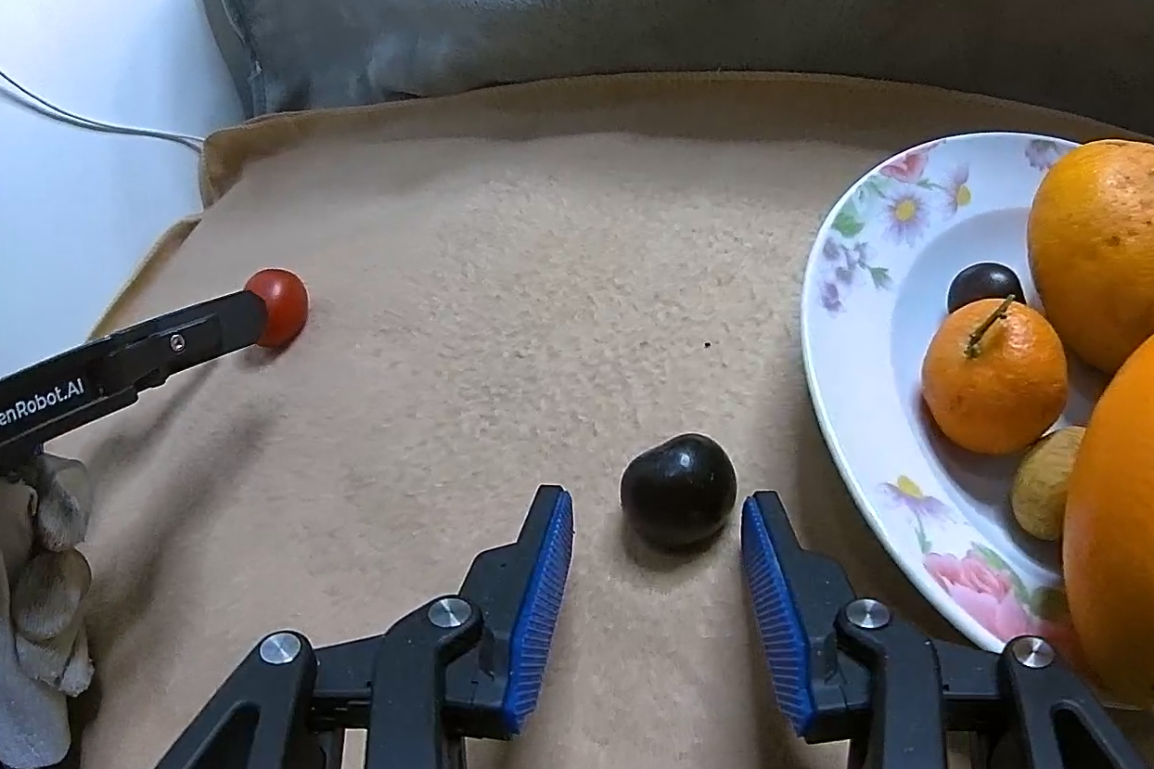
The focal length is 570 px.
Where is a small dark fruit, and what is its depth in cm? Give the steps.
Pixel: (680, 488)
Edge pixels: (626, 520), (733, 468)
Span in pixels = √((733 − 626)² + (520 − 468)²) = 119 px
Actual span ≈ 2.6 cm
Depth = focal length × actual span ÷ span in pixels = 570 × 2.6 ÷ 119 = 12.5 cm
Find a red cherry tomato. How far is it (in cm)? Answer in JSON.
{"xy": [277, 287], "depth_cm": 19.4}
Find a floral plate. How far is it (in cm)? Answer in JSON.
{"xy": [942, 208], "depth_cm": 15.5}
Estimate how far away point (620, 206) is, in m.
0.209
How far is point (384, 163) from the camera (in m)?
0.268
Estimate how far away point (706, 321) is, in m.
0.169
